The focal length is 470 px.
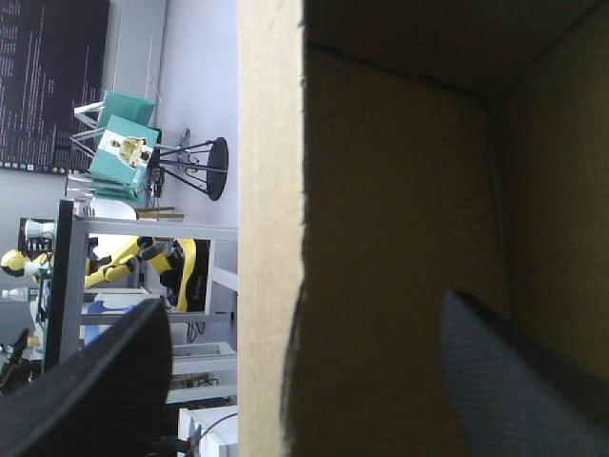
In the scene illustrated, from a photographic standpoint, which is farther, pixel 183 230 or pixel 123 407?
pixel 183 230

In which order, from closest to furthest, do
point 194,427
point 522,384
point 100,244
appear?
point 522,384
point 194,427
point 100,244

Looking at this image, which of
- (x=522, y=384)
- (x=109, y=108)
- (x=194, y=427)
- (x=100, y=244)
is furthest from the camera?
(x=100, y=244)

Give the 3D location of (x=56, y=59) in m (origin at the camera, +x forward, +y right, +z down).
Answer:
(5.157, -2.644, -1.577)

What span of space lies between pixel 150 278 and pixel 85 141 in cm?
195.4

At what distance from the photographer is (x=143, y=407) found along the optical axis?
4.00 inches

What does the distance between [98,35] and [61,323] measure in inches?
172.88

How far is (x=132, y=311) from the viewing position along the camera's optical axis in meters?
0.106

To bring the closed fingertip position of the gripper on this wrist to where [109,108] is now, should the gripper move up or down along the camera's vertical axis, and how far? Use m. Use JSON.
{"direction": "up", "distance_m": 0.746}

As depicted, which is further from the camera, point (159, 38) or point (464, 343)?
point (159, 38)

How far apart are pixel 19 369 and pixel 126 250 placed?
2.488 meters

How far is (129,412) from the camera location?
9.5cm

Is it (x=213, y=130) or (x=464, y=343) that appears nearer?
(x=464, y=343)

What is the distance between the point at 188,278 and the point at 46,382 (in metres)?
4.236

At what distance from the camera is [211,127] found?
422.8 centimetres

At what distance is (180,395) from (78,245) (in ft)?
2.920

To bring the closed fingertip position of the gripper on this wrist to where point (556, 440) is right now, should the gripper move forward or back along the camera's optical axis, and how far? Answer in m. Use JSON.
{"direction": "back", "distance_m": 0.050}

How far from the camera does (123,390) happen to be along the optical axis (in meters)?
0.092

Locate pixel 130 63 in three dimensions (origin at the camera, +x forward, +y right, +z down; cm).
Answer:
(554.6, -198.4, -165.6)

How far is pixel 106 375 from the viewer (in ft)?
0.278

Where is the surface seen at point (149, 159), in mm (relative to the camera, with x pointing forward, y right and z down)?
(3622, -1156, -348)

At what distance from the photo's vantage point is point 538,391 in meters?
0.075

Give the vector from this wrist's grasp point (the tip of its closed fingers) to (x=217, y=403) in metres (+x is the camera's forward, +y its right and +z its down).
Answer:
(2.265, -0.420, 0.969)

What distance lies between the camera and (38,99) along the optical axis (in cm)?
503.4

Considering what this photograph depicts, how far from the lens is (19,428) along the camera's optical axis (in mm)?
65

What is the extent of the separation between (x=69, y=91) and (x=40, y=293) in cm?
367.8

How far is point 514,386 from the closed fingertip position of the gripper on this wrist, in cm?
5.1
